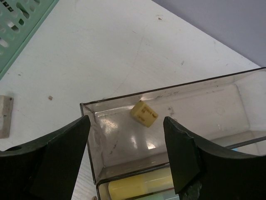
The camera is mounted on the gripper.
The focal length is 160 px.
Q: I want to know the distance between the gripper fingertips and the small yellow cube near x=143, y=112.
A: It's 0.074 m.
